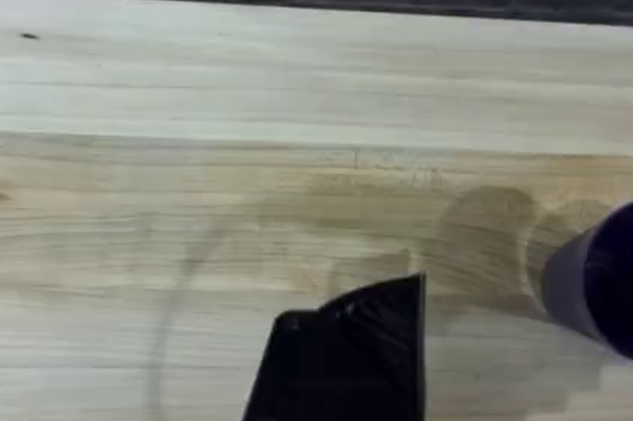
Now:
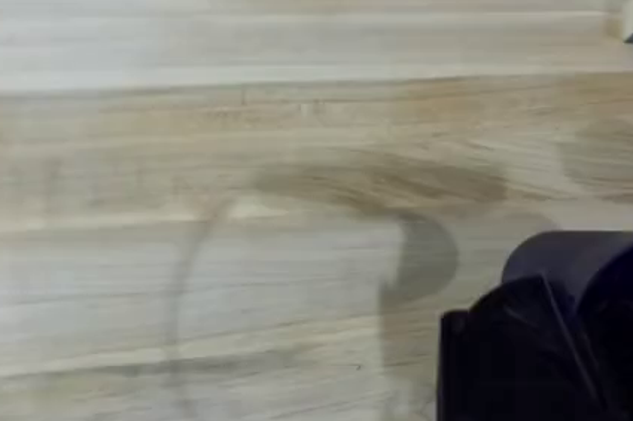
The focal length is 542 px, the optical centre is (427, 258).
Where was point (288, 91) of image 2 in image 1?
[405, 157]
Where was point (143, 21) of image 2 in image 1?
[259, 72]
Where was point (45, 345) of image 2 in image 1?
[113, 419]
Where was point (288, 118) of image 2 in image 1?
[402, 186]
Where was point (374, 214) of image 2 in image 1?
[488, 300]
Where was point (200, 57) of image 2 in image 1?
[315, 114]
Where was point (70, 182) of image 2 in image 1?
[163, 238]
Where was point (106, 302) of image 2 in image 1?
[185, 375]
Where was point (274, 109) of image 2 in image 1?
[389, 175]
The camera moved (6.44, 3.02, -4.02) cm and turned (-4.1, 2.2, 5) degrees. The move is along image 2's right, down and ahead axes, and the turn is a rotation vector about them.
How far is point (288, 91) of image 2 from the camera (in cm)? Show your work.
Same point in image 1: (405, 157)
Lens distortion: small
Corrected for the turn = (405, 157) rotated by (4.1, -2.2, -5) degrees = (373, 119)
Disparity in x = 373 - 288 = 85 px
Pixels from centre = 373 - 427 = -54 px
Depth = (focal length * move right - pixels from centre * move ahead) / disparity = (542 * 6.44 - (-54) * (-4.02)) / 85 = (3490.48 - 217.08) / 85 = 3273.4 / 85 = 38.5 cm
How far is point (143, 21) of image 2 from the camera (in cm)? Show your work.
Same point in image 1: (259, 72)
Lens distortion: small
Corrected for the turn = (259, 72) rotated by (4.1, -2.2, -5) degrees = (213, 42)
Disparity in x = 213 - 143 = 70 px
Pixels from centre = 213 - 427 = -214 px
Depth = (focal length * move right - pixels from centre * move ahead) / disparity = (542 * 6.44 - (-214) * (-4.02)) / 70 = (3490.48 - 860.28) / 70 = 2630.2 / 70 = 37.6 cm
